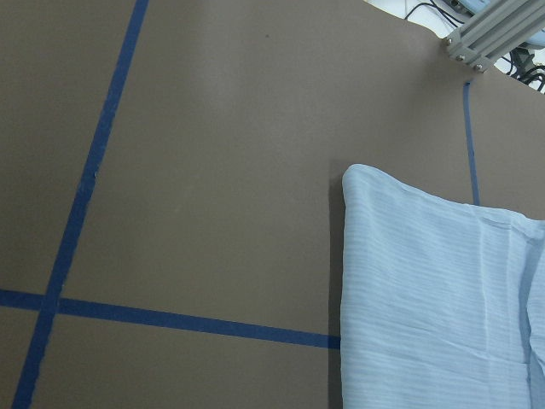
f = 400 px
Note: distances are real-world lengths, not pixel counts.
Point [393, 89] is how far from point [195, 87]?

Around 236mm.

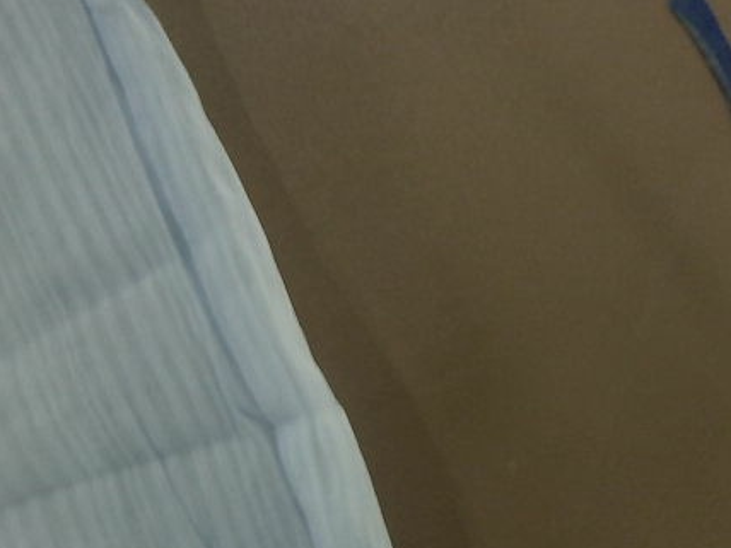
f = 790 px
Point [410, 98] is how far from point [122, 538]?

Around 123mm.

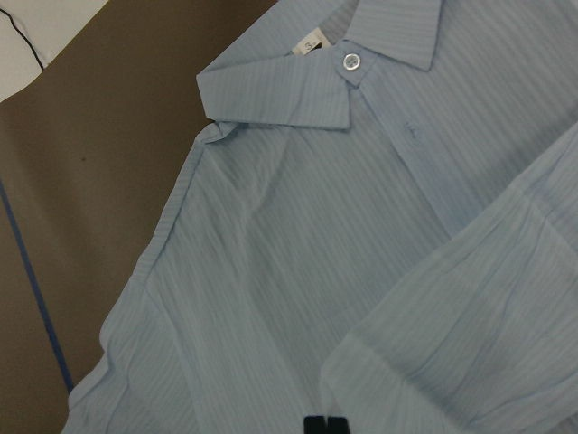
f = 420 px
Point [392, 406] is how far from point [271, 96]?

Around 228mm.

